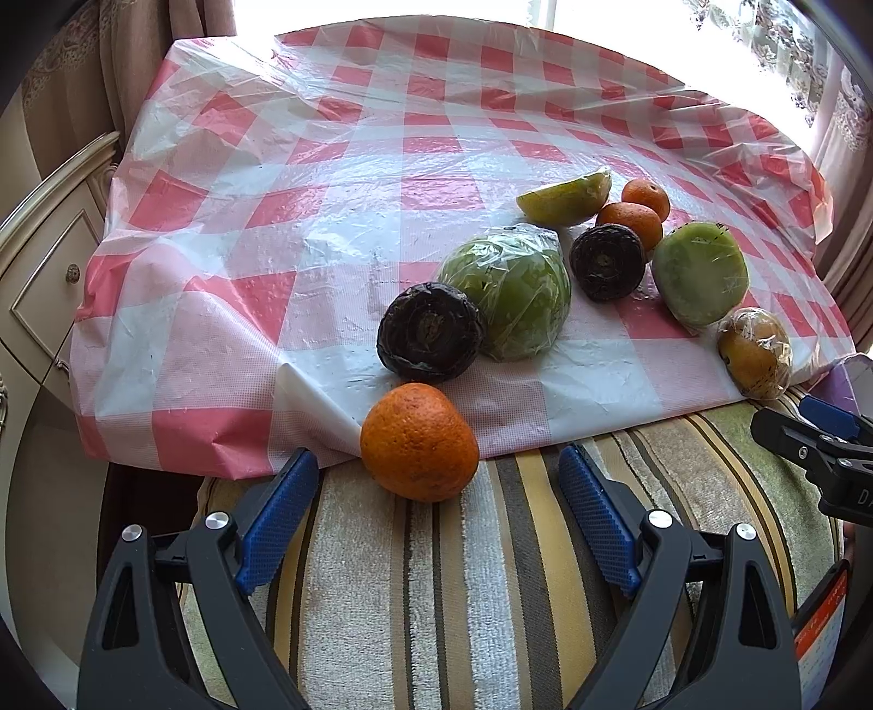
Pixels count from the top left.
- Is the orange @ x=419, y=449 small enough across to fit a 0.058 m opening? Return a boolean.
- True
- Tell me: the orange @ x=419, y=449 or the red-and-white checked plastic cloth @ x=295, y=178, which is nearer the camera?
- The orange.
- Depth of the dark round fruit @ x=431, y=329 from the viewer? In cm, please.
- About 11.8 cm.
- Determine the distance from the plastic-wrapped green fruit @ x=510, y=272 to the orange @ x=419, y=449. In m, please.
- About 0.075 m.
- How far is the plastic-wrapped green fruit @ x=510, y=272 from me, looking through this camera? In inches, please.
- About 4.9 in.
